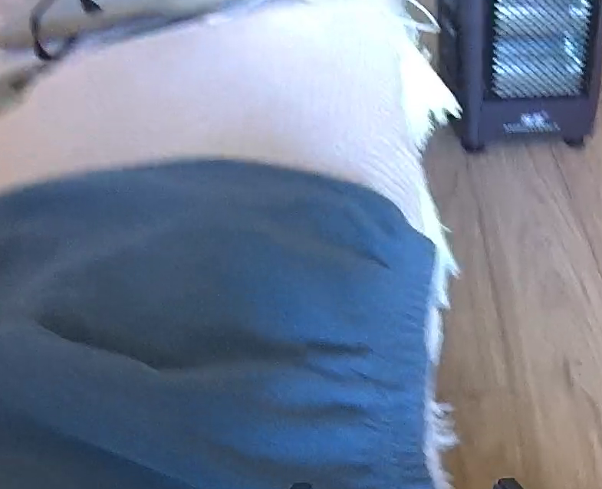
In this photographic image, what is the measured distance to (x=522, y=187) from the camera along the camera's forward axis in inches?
35.13

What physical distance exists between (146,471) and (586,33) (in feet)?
2.925

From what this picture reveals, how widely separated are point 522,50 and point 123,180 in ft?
2.397

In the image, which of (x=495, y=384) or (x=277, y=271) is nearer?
(x=277, y=271)

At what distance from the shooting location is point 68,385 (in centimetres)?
22.9

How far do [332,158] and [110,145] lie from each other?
156 mm

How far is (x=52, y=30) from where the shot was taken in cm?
60.5

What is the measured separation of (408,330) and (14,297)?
0.702 feet

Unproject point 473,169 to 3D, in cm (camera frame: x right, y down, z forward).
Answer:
(28.7, -13.3, 94.1)

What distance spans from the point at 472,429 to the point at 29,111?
0.575 metres

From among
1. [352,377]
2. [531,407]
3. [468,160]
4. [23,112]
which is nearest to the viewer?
[352,377]

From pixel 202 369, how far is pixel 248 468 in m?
0.048

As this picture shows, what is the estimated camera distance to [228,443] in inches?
8.55

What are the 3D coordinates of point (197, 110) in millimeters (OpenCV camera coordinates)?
(-72, -92, 380)

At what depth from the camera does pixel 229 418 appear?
222 millimetres

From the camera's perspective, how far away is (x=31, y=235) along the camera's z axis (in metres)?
0.320

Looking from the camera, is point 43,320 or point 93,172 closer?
point 43,320

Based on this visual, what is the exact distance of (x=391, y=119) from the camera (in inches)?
16.04

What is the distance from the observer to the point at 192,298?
265 millimetres

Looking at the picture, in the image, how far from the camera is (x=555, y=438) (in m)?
0.570

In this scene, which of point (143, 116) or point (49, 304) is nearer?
point (49, 304)

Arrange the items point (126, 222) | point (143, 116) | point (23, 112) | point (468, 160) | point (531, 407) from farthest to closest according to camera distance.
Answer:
point (468, 160)
point (531, 407)
point (23, 112)
point (143, 116)
point (126, 222)

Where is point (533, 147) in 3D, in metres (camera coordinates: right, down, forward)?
(0.410, -0.188, 0.970)
